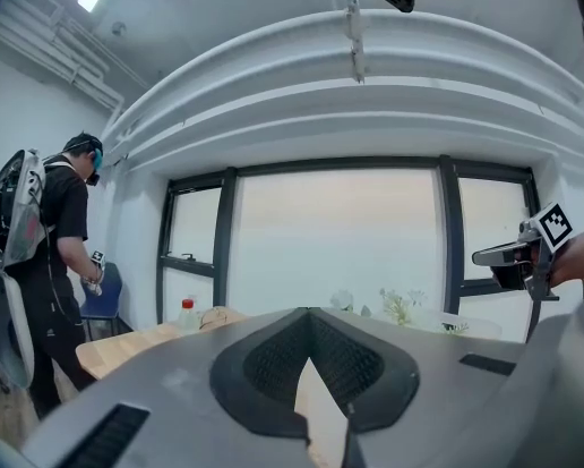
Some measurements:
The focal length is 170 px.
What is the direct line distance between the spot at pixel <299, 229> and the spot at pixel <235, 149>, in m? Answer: Around 0.717 m
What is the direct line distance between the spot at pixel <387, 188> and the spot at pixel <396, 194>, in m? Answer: Around 0.073 m
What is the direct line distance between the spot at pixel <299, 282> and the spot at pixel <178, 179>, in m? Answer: Around 1.667 m
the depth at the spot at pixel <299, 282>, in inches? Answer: Around 45.5 in
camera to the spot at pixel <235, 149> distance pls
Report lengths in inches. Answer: Around 42.5 in
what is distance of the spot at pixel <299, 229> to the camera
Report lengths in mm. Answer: Around 1199 mm
